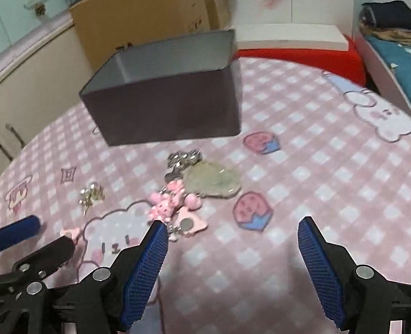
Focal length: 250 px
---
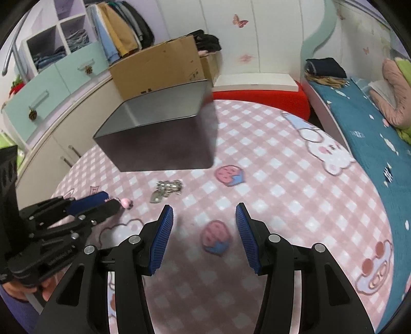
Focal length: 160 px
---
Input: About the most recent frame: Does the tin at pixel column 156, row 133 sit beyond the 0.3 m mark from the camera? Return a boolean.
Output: false
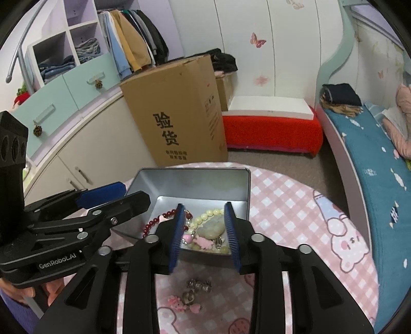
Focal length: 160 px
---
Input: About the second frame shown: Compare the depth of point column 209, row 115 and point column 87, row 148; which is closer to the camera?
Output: Weighing point column 209, row 115 against point column 87, row 148 for camera distance, the nearer is point column 209, row 115.
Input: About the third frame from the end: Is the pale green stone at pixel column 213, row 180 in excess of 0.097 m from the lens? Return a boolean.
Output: true
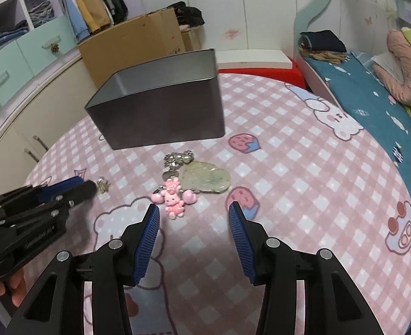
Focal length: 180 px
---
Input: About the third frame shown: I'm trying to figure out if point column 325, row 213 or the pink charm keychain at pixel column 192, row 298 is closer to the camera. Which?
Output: Looking at point column 325, row 213 and the pink charm keychain at pixel column 192, row 298, the camera sits closer to the pink charm keychain at pixel column 192, row 298.
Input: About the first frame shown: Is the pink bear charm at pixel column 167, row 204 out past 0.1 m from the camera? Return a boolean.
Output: true
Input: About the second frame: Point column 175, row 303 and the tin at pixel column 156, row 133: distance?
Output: The straight-line distance between point column 175, row 303 and the tin at pixel column 156, row 133 is 0.158 m.
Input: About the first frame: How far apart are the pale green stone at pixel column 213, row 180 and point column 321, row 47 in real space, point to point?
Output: Measured in 3D, the distance from the pale green stone at pixel column 213, row 180 to point column 321, row 47 is 1.195 m.
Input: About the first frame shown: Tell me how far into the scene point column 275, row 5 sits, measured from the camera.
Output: Point column 275, row 5 appears at a camera distance of 1.202 m.
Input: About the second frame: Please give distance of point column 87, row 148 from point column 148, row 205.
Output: In the real scene, point column 87, row 148 and point column 148, row 205 are separated by 0.782 m, point to point.
